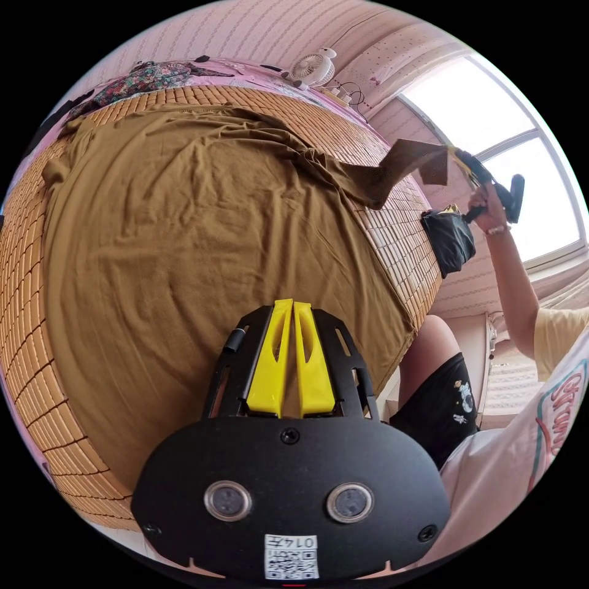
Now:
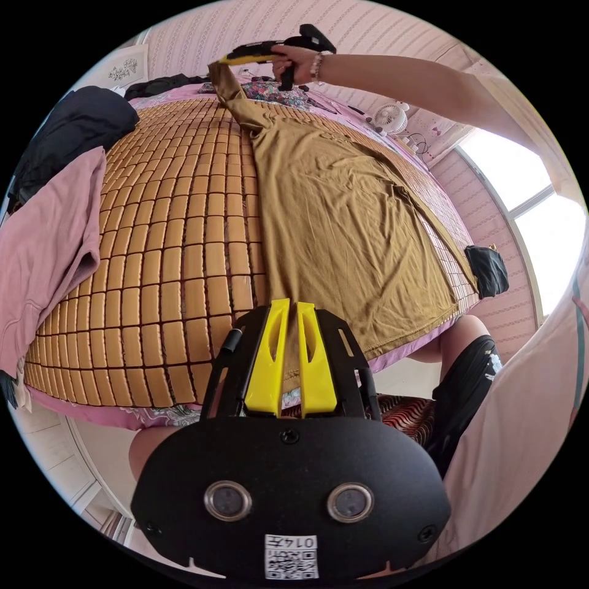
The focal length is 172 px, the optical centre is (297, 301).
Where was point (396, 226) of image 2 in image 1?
[296, 257]
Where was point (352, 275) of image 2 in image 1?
hidden
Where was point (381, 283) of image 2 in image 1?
hidden
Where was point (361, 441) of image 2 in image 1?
on the gripper
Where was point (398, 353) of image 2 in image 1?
hidden
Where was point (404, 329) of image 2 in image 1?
hidden
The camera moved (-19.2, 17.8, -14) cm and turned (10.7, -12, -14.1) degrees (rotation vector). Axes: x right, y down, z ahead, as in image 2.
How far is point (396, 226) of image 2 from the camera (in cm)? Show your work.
Match in image 1: (296, 257)
Lens distortion: too large to triangulate
Depth by eye ~ 36.6 cm
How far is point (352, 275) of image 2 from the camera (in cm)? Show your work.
Match in image 1: hidden, so can't triangulate
Depth by eye ~ 26.2 cm
